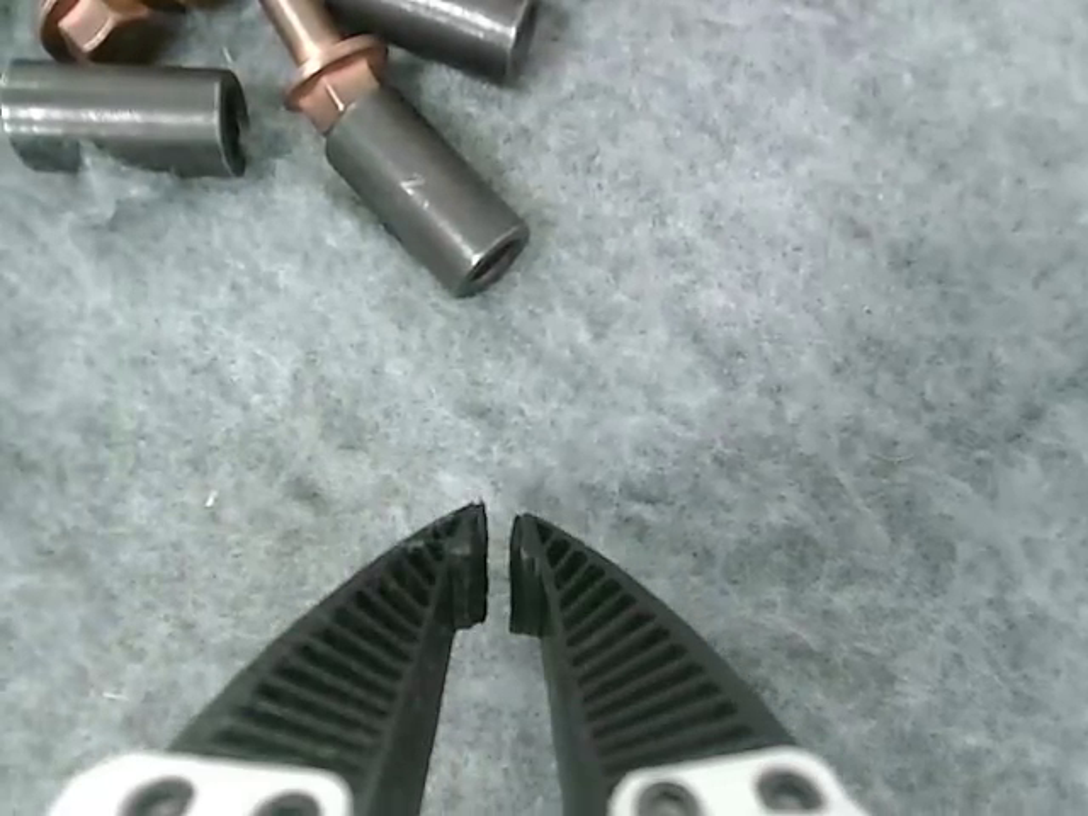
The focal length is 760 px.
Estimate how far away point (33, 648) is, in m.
0.131
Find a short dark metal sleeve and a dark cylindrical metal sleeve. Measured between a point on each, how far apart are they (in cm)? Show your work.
Short dark metal sleeve: pixel (473, 34), depth ≈ 13.1 cm
Dark cylindrical metal sleeve: pixel (175, 119), depth ≈ 12.6 cm
Difference in the image plane ≈ 5.1 cm
Depth difference = 13.1 - 12.6 = 0.5 cm
Straight-line distance = √(difference in the image plane² + depth difference²) = √(5.1² + 0.5²) = 5.1 cm
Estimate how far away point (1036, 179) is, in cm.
14.9
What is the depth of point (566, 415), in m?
0.140
